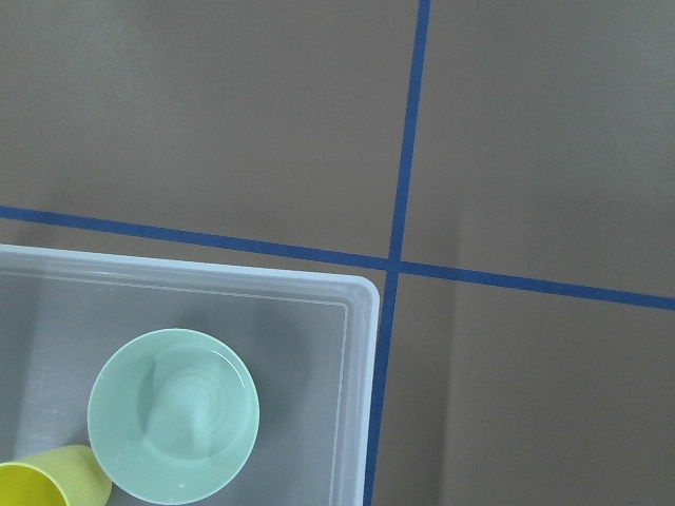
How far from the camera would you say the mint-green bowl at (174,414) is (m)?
0.382 metres.
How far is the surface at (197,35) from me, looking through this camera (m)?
0.419 metres.
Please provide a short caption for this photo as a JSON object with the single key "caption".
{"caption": "A mint-green bowl and a yellow cup in a plastic bin on a surface marked with blue lines"}
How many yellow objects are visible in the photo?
One yellow object
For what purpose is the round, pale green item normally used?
It is normally used for holding or serving food.
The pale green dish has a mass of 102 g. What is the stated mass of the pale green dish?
102 g
